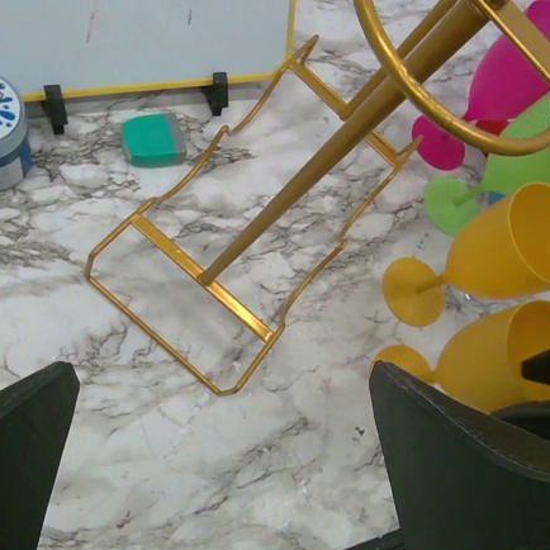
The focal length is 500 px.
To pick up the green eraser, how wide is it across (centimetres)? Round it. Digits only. 5
